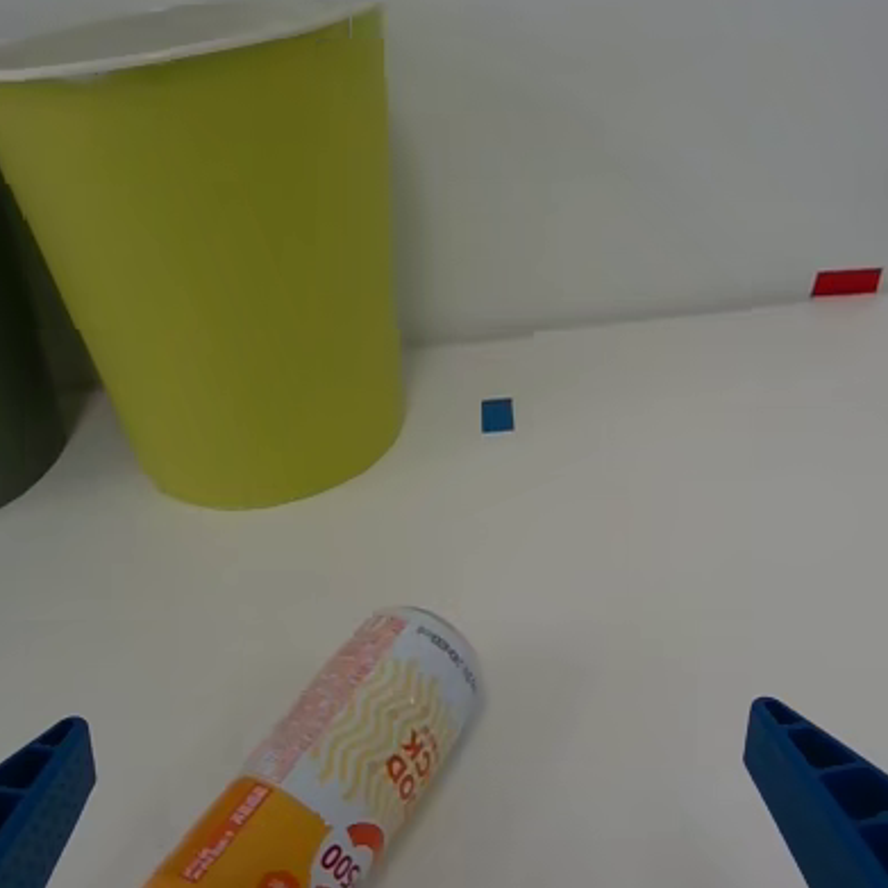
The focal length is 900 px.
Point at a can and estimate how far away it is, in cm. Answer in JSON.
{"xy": [260, 886], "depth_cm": 25.0}
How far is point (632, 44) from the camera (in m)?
0.518
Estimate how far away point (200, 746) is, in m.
0.353
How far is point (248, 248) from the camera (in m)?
0.392
